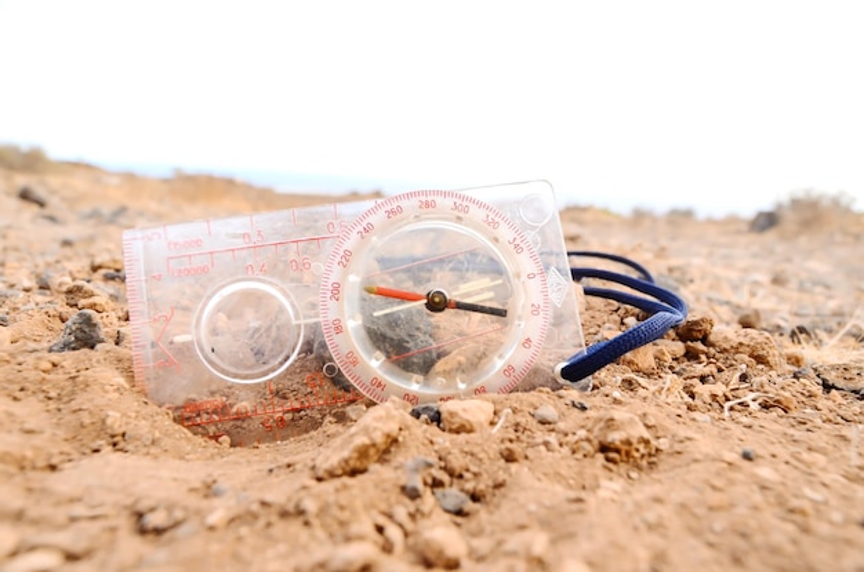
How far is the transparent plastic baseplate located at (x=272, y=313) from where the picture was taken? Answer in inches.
8 in

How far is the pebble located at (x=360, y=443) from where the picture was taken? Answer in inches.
6 in

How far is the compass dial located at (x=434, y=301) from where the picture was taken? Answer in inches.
8 in

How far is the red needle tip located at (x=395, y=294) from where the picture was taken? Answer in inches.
8 in

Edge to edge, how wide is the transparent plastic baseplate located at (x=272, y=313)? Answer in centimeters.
5 cm

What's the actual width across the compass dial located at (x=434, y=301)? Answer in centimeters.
5 cm

